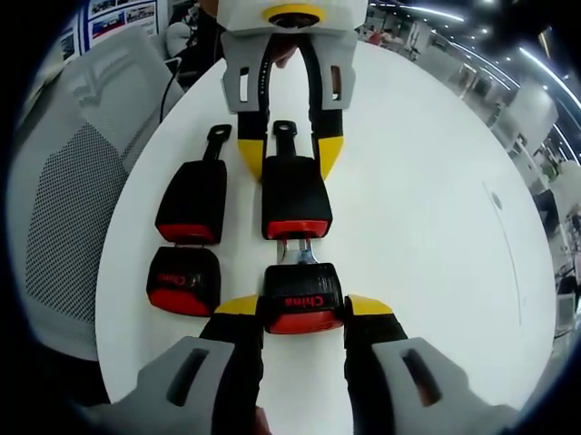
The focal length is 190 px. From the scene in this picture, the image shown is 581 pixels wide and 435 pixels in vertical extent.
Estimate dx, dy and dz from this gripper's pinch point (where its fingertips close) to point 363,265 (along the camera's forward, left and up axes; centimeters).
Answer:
(2.9, -5.4, 2.1)

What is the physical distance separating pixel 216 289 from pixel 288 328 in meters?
0.053

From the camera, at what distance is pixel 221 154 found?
7.69 inches

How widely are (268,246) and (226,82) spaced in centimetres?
13.1

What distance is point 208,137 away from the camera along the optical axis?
0.642ft

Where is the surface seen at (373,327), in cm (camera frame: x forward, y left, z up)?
(7.3, -3.5, -5.1)

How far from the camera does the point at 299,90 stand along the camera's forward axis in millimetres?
293

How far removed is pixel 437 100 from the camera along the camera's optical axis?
0.400m

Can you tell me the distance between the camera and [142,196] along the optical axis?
16.0 cm

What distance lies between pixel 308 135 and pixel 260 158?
0.102 meters

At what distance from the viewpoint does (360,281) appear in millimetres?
147

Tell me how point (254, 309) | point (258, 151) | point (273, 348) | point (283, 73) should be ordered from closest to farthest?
point (254, 309), point (273, 348), point (258, 151), point (283, 73)

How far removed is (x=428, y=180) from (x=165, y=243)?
0.315 metres

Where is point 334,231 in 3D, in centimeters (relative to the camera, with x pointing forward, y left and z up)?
(16.7, -3.4, -1.3)

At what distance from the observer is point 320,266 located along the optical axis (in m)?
0.127

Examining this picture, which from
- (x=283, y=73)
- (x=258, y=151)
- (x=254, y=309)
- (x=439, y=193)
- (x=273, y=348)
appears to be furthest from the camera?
(x=283, y=73)

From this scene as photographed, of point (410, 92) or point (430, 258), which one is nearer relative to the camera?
point (430, 258)

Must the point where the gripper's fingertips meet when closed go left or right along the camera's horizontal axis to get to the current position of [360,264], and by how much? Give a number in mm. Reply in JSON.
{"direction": "right", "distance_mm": 51}

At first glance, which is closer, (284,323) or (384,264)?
(284,323)

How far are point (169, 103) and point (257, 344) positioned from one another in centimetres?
37.6

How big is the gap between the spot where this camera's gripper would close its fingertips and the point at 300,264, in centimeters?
3.0

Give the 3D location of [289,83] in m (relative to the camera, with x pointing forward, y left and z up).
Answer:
(0.305, 0.013, 0.255)

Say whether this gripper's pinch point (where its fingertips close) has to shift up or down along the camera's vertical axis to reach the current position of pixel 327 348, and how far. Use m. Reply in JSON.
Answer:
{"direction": "down", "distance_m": 0.036}

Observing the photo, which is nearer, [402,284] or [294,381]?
[294,381]

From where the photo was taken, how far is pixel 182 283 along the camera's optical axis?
10.0 centimetres

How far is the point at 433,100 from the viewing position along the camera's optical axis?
0.388m

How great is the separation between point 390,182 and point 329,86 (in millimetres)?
136
